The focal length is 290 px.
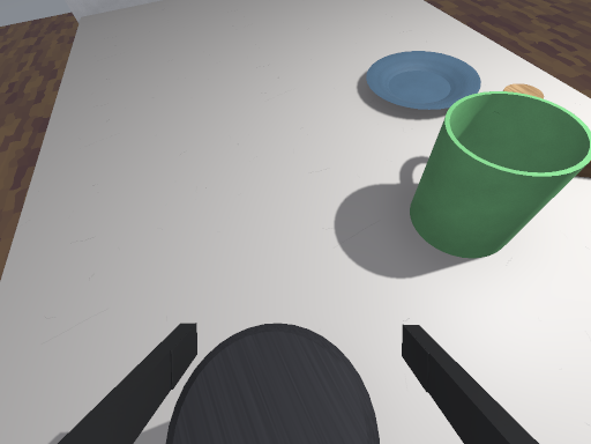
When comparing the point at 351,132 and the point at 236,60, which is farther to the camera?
the point at 236,60

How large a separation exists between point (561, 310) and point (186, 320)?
28.6cm

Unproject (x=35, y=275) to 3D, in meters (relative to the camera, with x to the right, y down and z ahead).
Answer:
(-0.241, 0.050, 0.267)

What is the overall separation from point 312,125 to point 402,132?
10.8cm

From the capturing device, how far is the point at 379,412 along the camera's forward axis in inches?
7.38

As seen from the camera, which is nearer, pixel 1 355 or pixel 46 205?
pixel 1 355

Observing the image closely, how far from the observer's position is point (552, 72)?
6.452 ft

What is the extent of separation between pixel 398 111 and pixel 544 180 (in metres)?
0.230

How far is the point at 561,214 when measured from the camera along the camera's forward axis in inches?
10.29

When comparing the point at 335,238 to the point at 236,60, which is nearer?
the point at 335,238

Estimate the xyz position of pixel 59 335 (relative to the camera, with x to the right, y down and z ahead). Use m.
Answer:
(-0.190, 0.092, 0.233)

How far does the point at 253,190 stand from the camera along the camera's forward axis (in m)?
0.307

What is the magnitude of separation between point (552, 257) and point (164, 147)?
1.355 ft

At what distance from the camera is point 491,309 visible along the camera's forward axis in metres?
0.219

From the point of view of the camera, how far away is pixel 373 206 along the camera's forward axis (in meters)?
0.283

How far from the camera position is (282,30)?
20.74 inches

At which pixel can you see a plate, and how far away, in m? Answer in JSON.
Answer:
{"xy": [423, 80], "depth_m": 0.393}

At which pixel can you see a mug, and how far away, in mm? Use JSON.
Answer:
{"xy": [488, 194], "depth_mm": 185}

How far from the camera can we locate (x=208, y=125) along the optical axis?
37.9 centimetres

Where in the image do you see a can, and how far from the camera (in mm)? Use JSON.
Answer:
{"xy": [274, 393], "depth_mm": 92}
